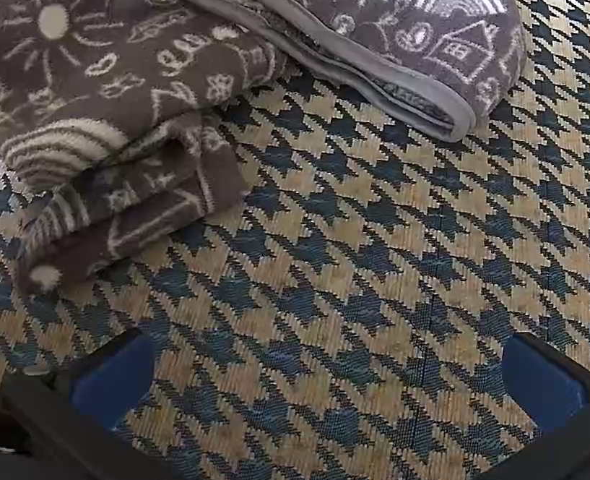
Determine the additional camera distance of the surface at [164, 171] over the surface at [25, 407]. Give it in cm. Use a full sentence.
The surface at [164, 171] is more remote from the camera than the surface at [25, 407] by 11.8 cm.
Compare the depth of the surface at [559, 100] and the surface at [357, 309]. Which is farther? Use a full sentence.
In terms of distance to the camera, between the surface at [559, 100] and the surface at [357, 309] the larger belongs to the surface at [559, 100].
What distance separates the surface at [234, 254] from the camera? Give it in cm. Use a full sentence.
The scene depth at the surface at [234, 254] is 20.9 cm.
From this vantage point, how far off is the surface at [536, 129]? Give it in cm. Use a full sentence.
The scene depth at the surface at [536, 129] is 23.6 cm.
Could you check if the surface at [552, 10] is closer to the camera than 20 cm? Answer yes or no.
no
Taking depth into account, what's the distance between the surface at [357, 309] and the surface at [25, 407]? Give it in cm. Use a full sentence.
The actual distance between the surface at [357, 309] and the surface at [25, 407] is close to 13.8 cm.
